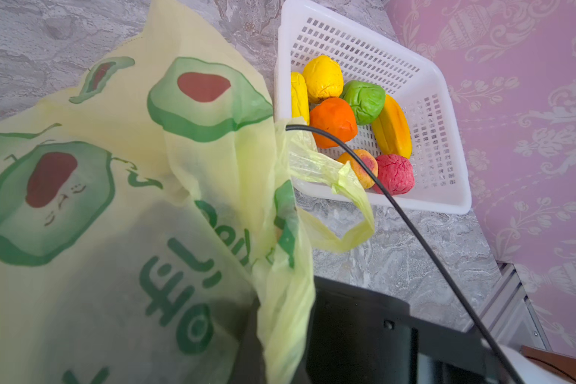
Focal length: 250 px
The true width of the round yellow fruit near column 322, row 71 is 5.7 cm.
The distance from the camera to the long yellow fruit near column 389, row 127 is 45.9 cm.
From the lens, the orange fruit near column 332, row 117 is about 37.1 cm away.
